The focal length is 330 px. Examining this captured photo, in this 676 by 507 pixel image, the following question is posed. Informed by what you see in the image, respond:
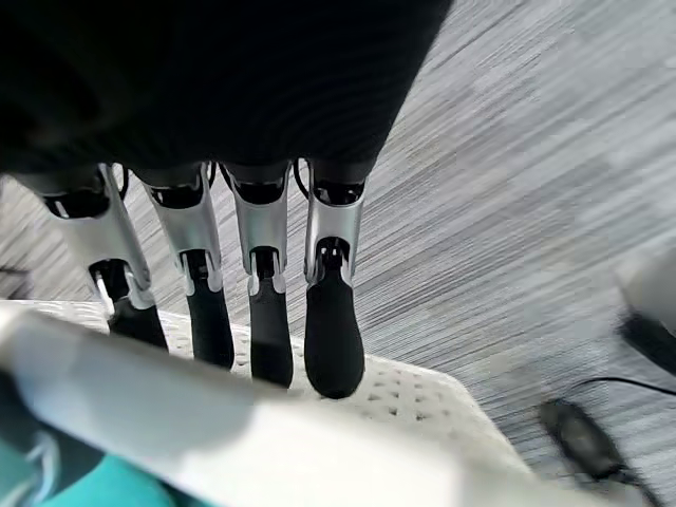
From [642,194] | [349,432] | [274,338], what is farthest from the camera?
[642,194]

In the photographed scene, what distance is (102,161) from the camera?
6.4 centimetres

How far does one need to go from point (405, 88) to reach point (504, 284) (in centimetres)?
69.1

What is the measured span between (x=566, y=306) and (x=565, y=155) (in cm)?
28.1

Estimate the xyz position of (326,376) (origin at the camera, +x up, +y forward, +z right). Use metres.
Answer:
(-0.034, 0.106, 0.002)

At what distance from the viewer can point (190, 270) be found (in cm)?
13.7

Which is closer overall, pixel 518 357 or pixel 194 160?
pixel 194 160

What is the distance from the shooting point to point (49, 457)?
3.11 inches

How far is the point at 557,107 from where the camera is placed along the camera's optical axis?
626 millimetres

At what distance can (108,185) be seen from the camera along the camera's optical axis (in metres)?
0.095

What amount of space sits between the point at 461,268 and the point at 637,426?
0.387m

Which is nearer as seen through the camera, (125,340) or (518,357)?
(125,340)

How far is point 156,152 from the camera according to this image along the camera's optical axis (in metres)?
0.061

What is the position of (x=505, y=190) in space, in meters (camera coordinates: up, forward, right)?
(0.155, 0.654, 0.361)

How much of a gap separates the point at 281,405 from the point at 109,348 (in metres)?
0.044

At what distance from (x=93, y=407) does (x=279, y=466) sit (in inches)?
1.75

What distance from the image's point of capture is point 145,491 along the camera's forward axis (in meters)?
0.094

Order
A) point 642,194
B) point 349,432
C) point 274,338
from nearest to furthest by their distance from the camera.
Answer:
point 349,432 < point 274,338 < point 642,194

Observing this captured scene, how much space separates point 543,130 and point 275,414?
0.770 m

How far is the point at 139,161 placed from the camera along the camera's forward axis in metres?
0.064

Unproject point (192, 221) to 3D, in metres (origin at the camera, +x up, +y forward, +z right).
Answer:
(0.018, 0.124, -0.048)

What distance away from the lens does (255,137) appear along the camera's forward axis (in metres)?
0.061
